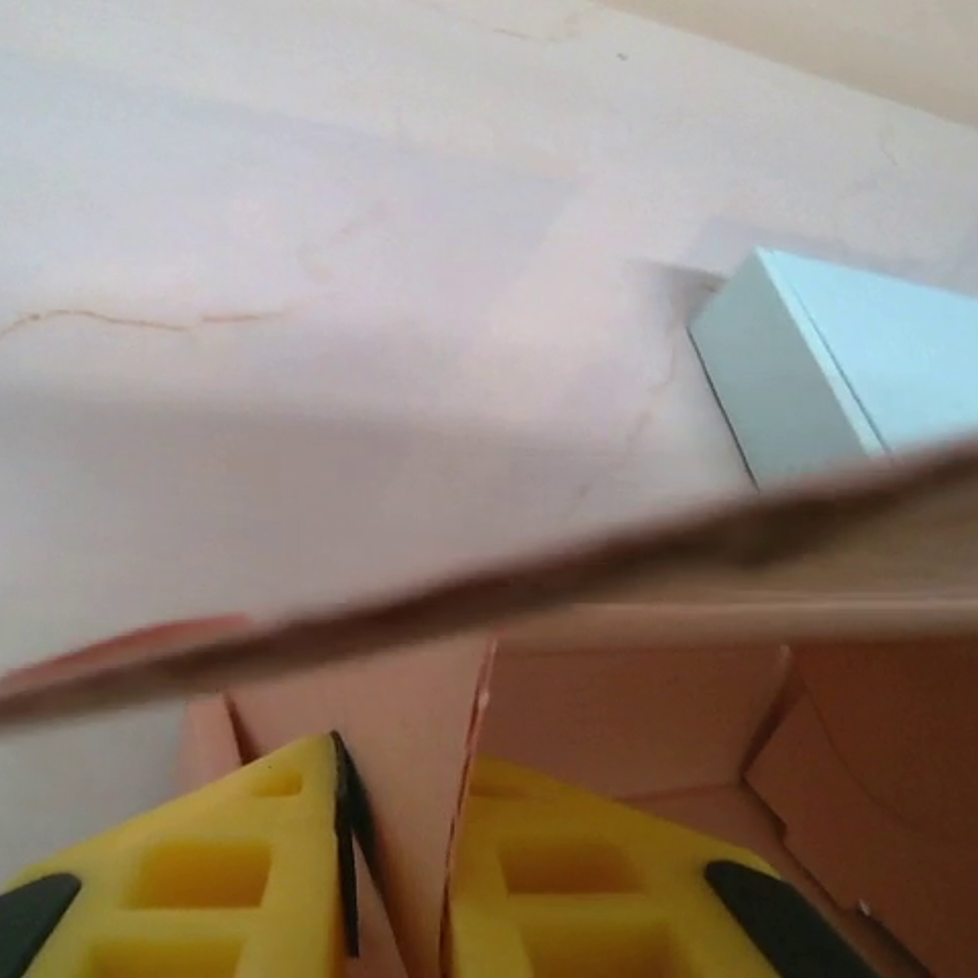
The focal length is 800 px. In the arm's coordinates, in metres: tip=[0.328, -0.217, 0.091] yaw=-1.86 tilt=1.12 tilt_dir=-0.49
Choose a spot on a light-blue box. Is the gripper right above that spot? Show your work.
Light-blue box: at (838, 365)
Going straight down, the gripper lands at: (243, 892)
Gap right in the picture ≈ 0.161 m
Gap up in the picture ≈ 0.148 m
Picture right, in the arm's axes = (cos(yaw), sin(yaw)) = (cos(-1.86), sin(-1.86)) = (-0.285, -0.958)
Picture up, in the arm's axes = (-sin(yaw), cos(yaw)) = (0.958, -0.285)
Move = gap right · picture right + gap up · picture up = 0.161 · (-0.285, -0.958) + 0.148 · (0.958, -0.285) = (0.096, -0.196) m
Target = tip + move = (0.328, -0.217) + (0.096, -0.196) = (0.424, -0.413) m
Distance to move = √(0.096² + (-0.196)²) = 0.218 m
Lined up (within 0.02 m)? 0.218 ≥ 0.02, so no
